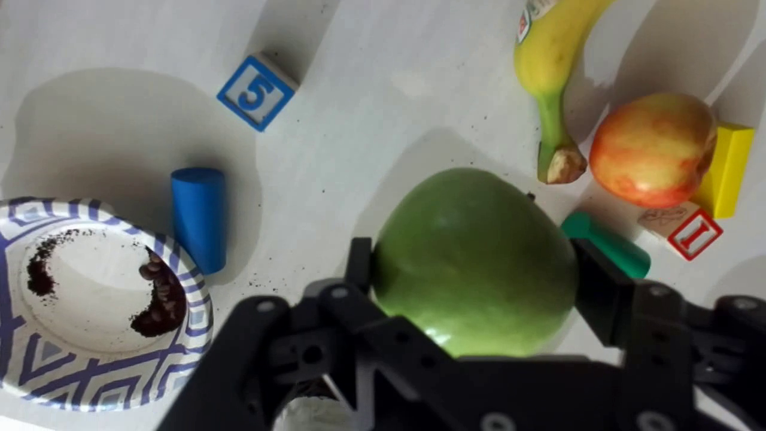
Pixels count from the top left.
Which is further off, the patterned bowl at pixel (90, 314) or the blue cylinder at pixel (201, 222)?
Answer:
the patterned bowl
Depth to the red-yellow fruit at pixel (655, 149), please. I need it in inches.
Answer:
9.2 in
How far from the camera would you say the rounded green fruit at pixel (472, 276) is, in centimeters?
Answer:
13.7 cm
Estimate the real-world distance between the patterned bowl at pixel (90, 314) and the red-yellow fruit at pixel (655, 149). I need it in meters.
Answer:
0.365 m
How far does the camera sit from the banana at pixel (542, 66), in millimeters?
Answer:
239 mm
